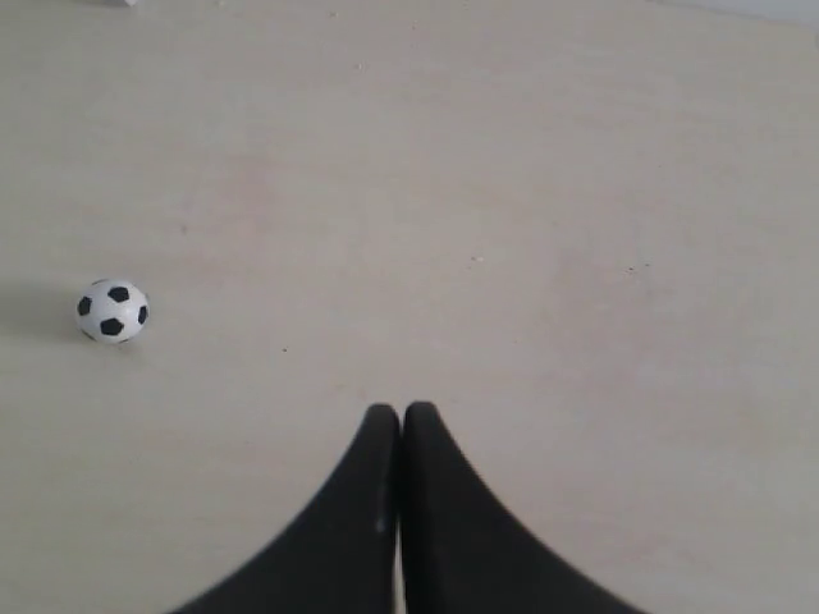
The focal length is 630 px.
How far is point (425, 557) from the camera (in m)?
0.07
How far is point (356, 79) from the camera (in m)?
0.47
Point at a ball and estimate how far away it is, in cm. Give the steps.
Location: (113, 312)
Edges: (113, 279), (113, 343)
Size in the image = 343 − 279 = 64 px
Real size ≈ 3.4 cm
Depth = focal length × real size ÷ size in the image = 630 × 3.4 ÷ 64 = 33.5 cm
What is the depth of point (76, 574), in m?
0.30
